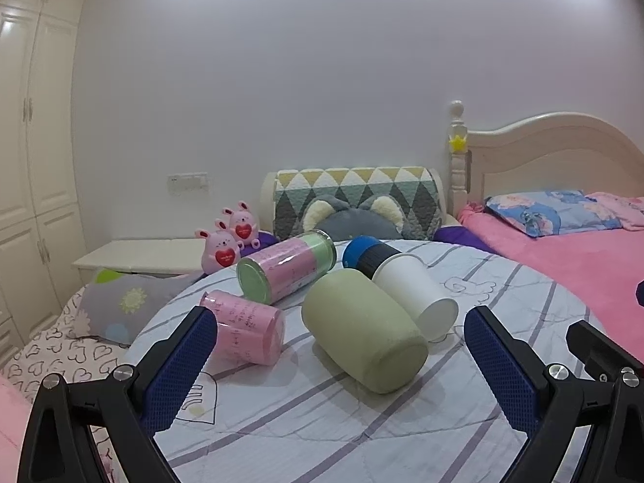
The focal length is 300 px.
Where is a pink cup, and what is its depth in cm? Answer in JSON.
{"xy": [251, 328], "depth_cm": 23.2}
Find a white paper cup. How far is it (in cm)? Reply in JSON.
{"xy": [403, 275], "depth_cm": 30.7}
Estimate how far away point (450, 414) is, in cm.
17.9
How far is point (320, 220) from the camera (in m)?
1.063
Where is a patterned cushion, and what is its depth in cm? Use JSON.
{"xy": [411, 185], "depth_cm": 117.2}
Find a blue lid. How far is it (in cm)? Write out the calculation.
Pixel: (362, 242)
Opposite edges: (343, 264), (371, 236)
Apparent size = sqrt((371 - 343)^2 + (264 - 236)^2) = 40 px
Actual size: about 5.5 cm
Distance = focal length * actual size / apparent size = 300 * 5.5 / 40 = 41.2 cm
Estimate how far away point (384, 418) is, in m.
0.183
